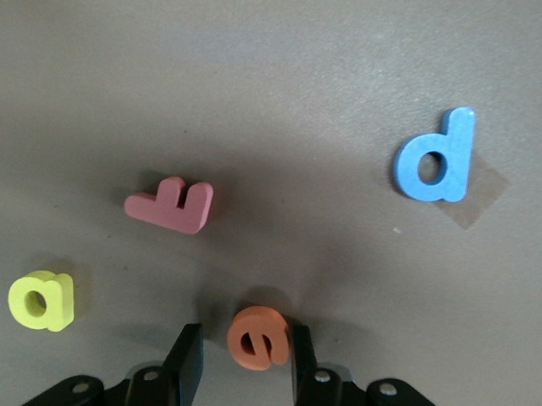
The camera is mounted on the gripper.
range to the spot at pixel <167, 73> - 5.6 in
deeper object, the spot at pixel <143, 252> vs the spot at pixel <510, 9> - the spot at pixel <143, 252>
the spot at pixel <28, 18> camera distance - 5.7 in
direct distance the spot at pixel <167, 73>–the spot at pixel <510, 9> - 4.9 in
the spot at pixel <531, 37> camera distance - 5.1 in
